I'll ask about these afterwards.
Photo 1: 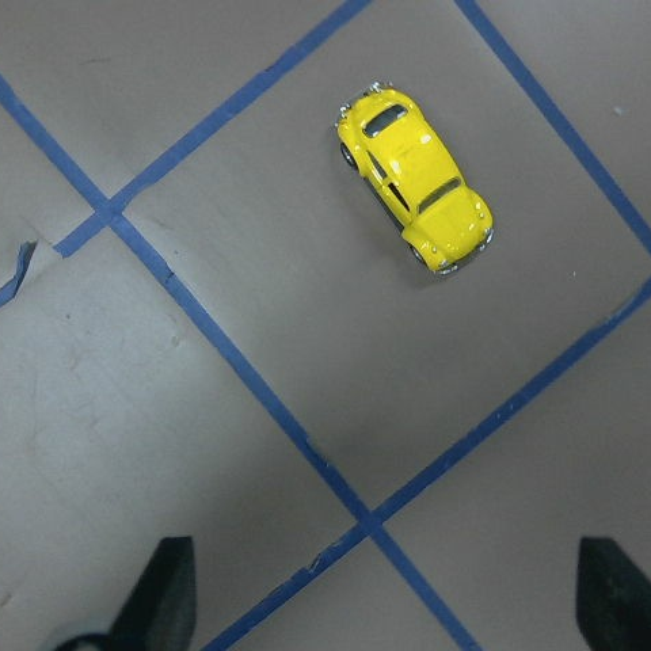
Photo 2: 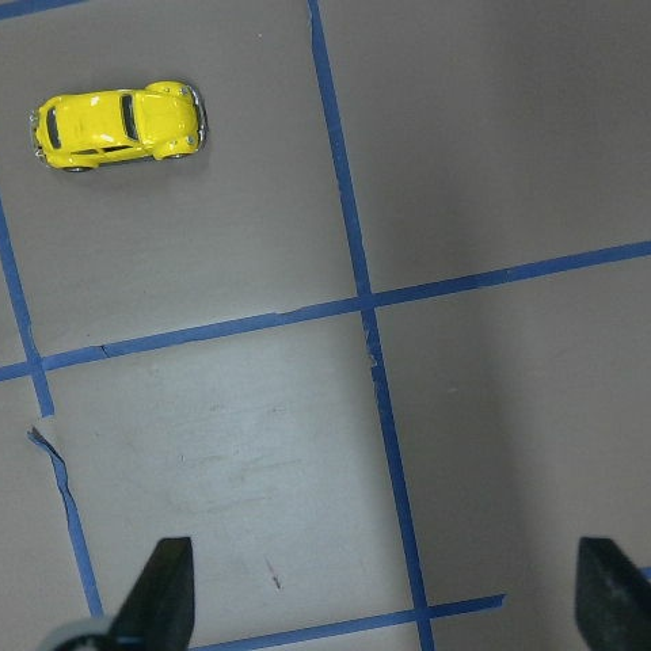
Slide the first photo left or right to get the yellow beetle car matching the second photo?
left
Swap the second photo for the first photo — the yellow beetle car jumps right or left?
right
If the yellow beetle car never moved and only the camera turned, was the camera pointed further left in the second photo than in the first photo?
no
